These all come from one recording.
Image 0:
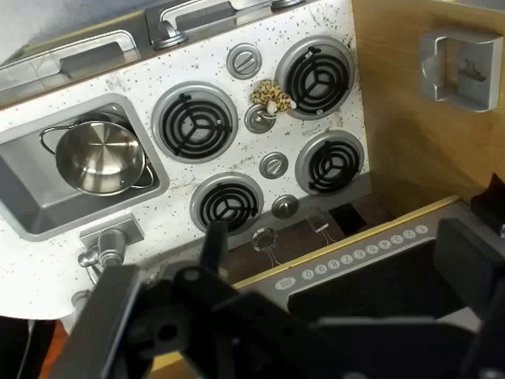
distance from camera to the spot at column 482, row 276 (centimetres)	12
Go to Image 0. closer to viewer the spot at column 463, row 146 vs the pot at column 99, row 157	spot at column 463, row 146
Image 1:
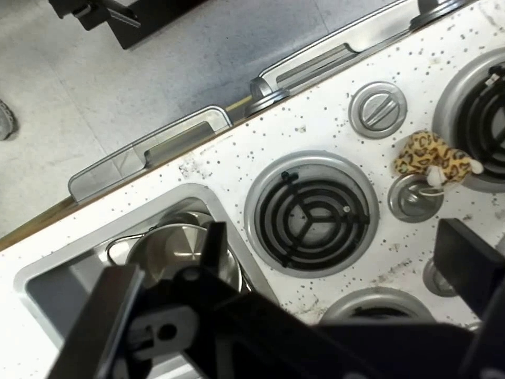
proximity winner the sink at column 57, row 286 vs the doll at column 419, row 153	doll
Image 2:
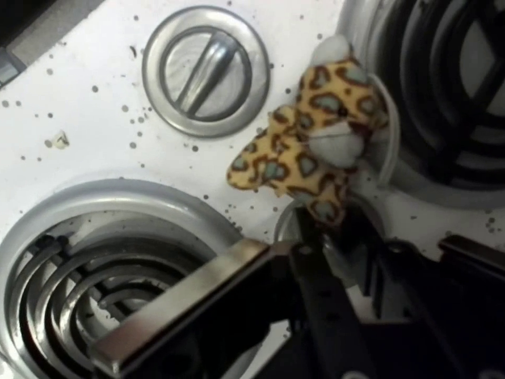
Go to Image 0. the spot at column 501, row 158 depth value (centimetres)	40
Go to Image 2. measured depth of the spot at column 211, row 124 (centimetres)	17
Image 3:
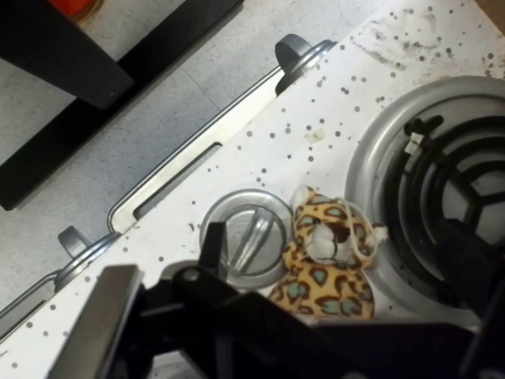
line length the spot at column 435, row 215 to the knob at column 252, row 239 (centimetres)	9
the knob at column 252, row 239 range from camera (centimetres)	20
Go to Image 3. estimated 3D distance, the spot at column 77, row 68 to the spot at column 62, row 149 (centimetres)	27
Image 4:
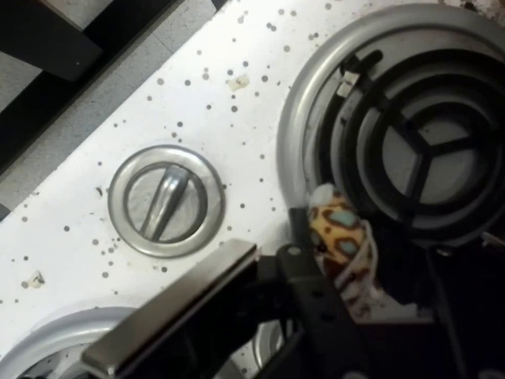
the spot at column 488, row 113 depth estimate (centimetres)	17
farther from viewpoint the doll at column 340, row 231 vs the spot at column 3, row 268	spot at column 3, row 268
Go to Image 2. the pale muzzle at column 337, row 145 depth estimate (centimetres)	14
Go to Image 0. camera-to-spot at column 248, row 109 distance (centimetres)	62
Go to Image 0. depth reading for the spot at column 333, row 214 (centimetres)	75
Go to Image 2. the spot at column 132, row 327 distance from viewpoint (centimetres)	9
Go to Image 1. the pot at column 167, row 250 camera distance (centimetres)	42
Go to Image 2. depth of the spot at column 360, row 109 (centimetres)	14
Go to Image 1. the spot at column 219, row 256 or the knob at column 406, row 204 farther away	knob at column 406, row 204
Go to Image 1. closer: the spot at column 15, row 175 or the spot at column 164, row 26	spot at column 164, row 26
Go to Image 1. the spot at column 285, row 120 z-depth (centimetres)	37
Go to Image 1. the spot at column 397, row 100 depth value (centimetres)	35
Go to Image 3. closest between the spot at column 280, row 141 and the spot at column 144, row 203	spot at column 280, row 141
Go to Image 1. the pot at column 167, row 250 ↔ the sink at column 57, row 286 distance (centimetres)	15
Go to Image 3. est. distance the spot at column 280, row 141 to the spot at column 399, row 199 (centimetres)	7
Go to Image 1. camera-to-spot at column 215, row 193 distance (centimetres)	39
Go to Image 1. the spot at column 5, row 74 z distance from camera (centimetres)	95
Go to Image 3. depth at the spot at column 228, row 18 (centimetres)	78
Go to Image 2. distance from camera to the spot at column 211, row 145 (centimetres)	18
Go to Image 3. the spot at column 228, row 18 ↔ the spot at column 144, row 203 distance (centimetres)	57
